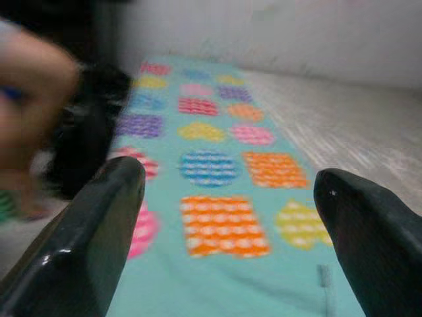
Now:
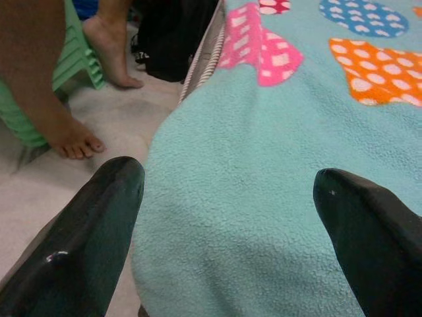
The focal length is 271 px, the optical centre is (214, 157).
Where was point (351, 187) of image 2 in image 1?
on the gripper
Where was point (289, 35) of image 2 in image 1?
[153, 203]
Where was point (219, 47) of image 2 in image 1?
hidden
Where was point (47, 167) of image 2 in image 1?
out of view
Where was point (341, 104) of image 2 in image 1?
[179, 263]
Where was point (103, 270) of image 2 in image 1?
on the gripper
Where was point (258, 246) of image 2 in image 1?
out of view
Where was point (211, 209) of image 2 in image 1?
out of view
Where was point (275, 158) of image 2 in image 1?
out of view
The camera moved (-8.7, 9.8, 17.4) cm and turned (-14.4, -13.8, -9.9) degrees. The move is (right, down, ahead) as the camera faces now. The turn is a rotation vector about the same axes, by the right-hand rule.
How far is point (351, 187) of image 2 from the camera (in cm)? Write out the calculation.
Match in image 1: it moves with the camera, so can't triangulate
Depth ~ 7.9 cm
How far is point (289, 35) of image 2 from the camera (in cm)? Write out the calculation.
Match in image 1: (153, 203)
Lens distortion: small
Corrected for the turn = (153, 203) rotated by (14.4, 13.8, 9.9) degrees = (219, 129)
Parallax in y = 129 - 35 = 94 px
Pixels from centre = 129 - 157 = -28 px
Depth = (focal length * move down - pixels from centre * move ahead) / parallax = (271 * 9.8 - (-28) * 17.4) / 94 = (2655.8 - (-487.2)) / 94 = 3143 / 94 = 33.4 cm
